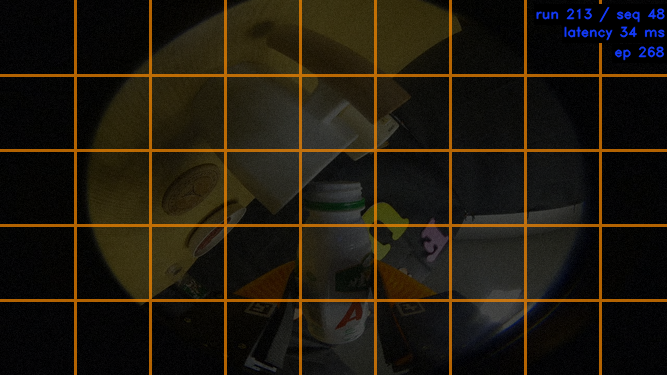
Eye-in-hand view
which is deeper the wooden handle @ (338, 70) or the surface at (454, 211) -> The surface at (454, 211) is the farther one.
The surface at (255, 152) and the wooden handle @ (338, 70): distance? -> About 6.5 cm, straight-line.
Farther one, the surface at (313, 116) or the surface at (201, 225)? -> The surface at (201, 225) is more distant.
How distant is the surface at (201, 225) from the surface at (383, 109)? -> Looks like 39.0 cm.
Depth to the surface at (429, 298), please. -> It's about 6.5 cm away.
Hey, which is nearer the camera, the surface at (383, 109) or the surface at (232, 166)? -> The surface at (383, 109) is in front.
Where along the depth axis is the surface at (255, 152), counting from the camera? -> 8.4 cm.
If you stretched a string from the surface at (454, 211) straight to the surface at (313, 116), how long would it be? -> 179.6 cm
